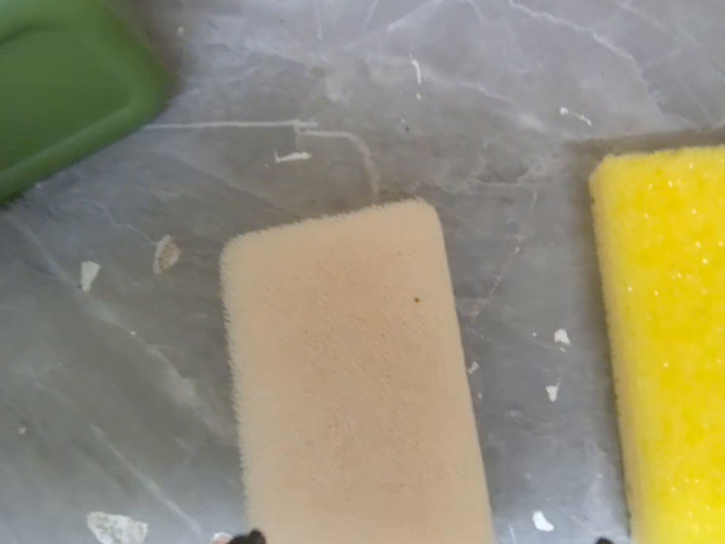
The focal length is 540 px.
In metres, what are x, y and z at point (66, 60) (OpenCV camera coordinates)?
(-0.090, -0.061, 0.172)

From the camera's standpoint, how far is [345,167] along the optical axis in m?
0.200

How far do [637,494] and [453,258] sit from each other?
9.0 cm

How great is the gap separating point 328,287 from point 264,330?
0.023 m

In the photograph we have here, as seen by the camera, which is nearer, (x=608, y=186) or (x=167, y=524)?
(x=608, y=186)

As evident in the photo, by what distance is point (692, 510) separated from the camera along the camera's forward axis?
0.145 metres

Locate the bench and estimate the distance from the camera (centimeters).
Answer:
[386,6], 20.8 centimeters

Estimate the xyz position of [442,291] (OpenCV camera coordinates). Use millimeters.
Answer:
(25, 5, 163)

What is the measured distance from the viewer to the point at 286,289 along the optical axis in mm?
171

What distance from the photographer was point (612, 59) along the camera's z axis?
0.191m

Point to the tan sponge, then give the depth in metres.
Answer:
(354, 415), 0.161 metres

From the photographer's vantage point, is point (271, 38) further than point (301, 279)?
Yes

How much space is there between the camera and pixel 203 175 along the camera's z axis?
0.209 m

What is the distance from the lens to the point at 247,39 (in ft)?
0.706

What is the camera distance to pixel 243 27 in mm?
216

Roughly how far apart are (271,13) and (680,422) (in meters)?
0.199

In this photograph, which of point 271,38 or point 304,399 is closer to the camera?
point 304,399

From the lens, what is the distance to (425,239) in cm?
16.6

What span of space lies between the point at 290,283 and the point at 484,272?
2.65 inches
